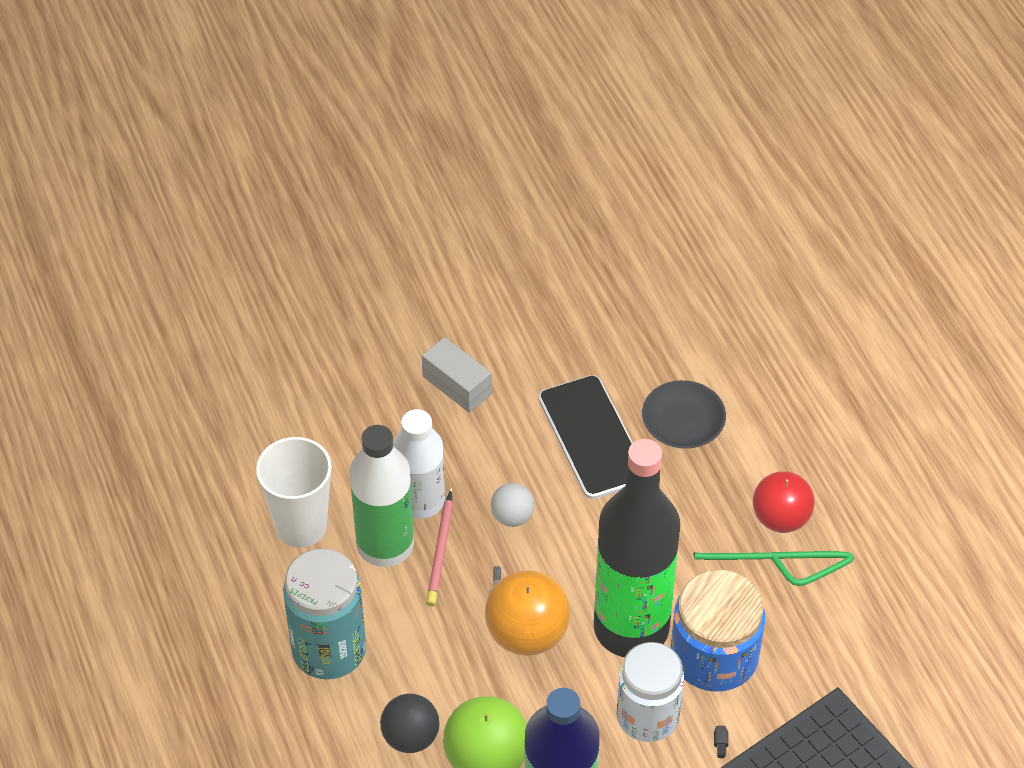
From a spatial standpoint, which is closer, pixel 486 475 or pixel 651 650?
pixel 651 650

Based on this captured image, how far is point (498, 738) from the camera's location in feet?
7.39

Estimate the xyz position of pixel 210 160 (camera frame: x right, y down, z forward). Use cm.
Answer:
(-34.6, -25.7, 277.5)

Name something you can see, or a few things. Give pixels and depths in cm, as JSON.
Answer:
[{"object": "plug", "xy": [721, 740], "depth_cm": 232.0}]

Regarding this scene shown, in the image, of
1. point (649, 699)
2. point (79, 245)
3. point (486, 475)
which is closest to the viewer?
point (649, 699)

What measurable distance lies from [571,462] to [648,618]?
0.809 ft

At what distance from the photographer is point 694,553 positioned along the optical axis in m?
2.45

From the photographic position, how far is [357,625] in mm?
2319

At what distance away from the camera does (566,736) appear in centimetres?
214.3

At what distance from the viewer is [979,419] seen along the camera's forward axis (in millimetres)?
2558

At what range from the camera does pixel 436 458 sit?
2.41 meters

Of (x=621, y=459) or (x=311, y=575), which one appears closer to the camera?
(x=311, y=575)

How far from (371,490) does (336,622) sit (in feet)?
0.46

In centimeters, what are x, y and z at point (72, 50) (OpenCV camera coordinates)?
(-52.4, -39.8, 287.9)

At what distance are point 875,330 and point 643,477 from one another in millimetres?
553

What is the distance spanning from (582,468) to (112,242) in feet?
1.99

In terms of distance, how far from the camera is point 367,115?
281.7 centimetres

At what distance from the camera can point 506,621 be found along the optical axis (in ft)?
7.66
